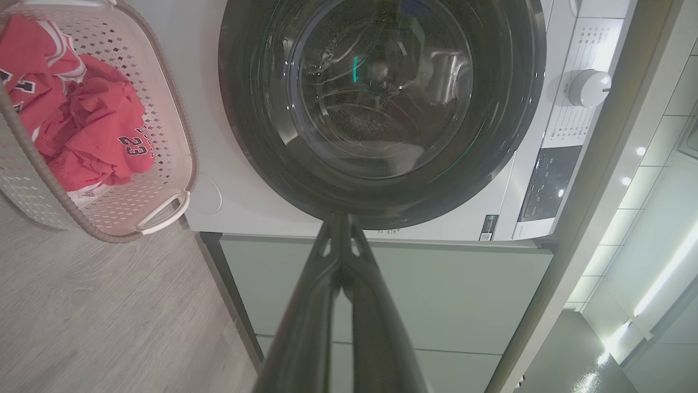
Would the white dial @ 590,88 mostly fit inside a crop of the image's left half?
No

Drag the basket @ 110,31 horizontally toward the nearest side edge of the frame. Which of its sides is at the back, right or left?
Right

